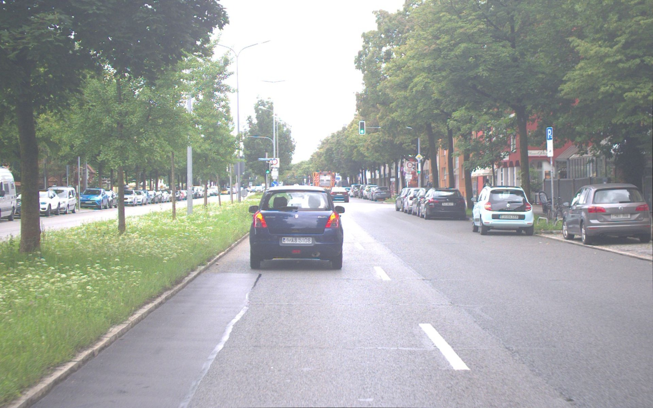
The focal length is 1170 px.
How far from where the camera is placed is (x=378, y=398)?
26.7 feet

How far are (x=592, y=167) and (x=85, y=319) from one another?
5549 centimetres

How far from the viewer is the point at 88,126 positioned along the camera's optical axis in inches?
1020

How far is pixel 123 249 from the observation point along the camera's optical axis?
1879 centimetres

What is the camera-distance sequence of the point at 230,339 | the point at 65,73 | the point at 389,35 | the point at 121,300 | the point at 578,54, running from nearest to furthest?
1. the point at 230,339
2. the point at 121,300
3. the point at 65,73
4. the point at 578,54
5. the point at 389,35

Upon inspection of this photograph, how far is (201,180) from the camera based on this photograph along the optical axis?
42.0 m

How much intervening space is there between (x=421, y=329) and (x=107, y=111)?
15065 millimetres

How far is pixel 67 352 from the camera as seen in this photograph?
915 centimetres

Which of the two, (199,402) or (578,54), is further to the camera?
(578,54)

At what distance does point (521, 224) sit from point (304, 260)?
17475 millimetres

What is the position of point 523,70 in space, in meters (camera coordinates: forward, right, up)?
(43.00, 7.37, 4.74)

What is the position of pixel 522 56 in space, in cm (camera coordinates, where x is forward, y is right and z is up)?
(4380, 745, 536)

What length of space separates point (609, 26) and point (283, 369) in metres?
32.0

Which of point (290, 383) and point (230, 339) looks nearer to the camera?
point (290, 383)

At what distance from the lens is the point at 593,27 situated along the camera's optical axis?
4096cm

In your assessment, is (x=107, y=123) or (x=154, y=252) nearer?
(x=154, y=252)

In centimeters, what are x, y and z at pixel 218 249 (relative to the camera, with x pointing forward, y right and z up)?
(2187, -199, -92)

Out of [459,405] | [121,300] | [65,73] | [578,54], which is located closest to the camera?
[459,405]

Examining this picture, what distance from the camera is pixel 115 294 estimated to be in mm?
12855

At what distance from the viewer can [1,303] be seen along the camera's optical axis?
33.4 feet

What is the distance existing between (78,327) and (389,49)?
6352 centimetres

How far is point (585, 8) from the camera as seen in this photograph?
41195mm

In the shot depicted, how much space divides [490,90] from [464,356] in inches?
1375
